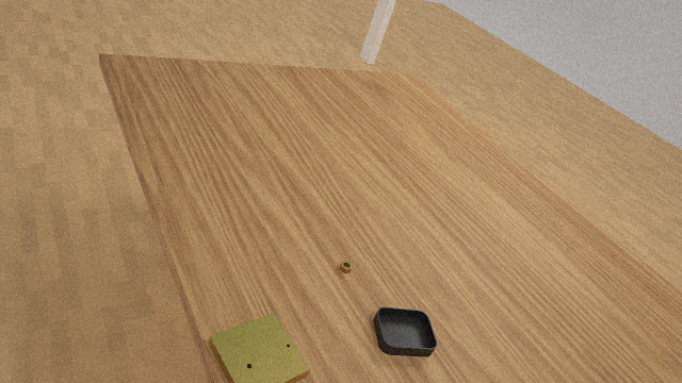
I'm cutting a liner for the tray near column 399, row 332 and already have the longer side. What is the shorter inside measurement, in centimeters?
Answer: Around 7 centimeters.
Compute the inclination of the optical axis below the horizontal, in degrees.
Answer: Around 34 degrees.
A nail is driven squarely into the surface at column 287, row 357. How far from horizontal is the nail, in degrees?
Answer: Around 90 degrees.
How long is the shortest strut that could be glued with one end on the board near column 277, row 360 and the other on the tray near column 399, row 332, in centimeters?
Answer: Around 13 centimeters.
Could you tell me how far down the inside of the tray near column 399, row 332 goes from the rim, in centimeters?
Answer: Around 2 centimeters.
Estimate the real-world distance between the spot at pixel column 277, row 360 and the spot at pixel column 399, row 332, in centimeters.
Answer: Around 21 centimeters.
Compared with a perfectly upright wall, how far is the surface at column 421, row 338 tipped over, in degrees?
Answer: Around 89 degrees.
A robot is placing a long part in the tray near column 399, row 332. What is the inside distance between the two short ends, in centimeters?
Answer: Around 9 centimeters.
